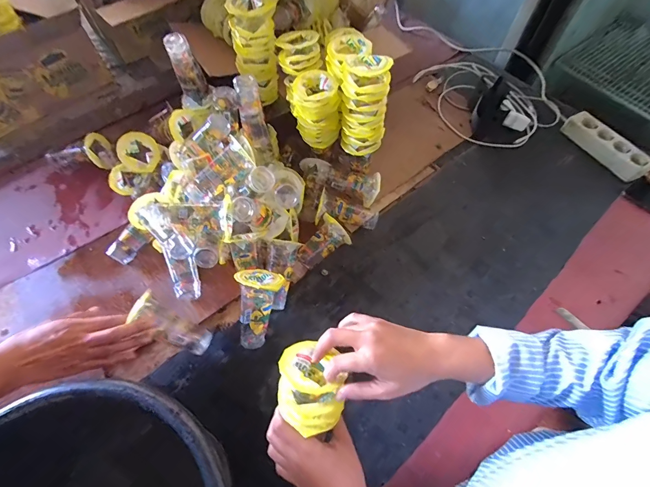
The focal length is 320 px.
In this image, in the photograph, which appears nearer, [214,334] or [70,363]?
[70,363]

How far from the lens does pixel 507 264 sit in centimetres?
64.6

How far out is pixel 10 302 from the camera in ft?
1.948

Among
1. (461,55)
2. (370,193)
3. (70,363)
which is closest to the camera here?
(70,363)

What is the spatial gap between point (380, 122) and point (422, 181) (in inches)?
8.45

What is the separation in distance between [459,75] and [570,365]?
2.616 ft

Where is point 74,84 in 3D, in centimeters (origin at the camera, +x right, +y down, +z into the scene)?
(-58.2, -37.0, 75.4)

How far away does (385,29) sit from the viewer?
2.544 feet

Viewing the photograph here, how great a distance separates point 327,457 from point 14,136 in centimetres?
93.3

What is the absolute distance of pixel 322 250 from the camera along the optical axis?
1.992 ft

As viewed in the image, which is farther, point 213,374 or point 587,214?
point 587,214

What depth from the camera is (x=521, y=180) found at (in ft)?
2.509

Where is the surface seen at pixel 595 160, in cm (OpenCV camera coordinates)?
(65.1, -19.9, 78.1)

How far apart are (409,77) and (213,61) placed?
21.90 inches

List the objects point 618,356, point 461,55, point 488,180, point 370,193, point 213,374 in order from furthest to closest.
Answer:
point 461,55 > point 488,180 > point 370,193 > point 213,374 > point 618,356

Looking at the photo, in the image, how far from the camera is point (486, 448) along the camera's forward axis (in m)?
0.489

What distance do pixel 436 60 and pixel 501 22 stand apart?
234 mm

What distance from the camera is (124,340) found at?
45.8 centimetres

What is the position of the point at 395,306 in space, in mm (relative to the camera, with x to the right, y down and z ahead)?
(130, 117, 600)

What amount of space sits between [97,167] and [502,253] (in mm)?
880

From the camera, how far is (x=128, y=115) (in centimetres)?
81.9

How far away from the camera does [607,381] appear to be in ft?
1.001
